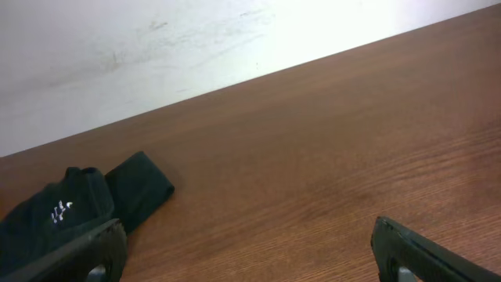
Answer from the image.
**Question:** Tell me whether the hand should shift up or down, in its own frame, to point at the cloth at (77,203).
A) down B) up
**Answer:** A

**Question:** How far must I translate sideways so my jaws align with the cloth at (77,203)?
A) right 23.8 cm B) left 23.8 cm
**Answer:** B

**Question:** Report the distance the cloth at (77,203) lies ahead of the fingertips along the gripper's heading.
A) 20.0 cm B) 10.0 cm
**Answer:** A

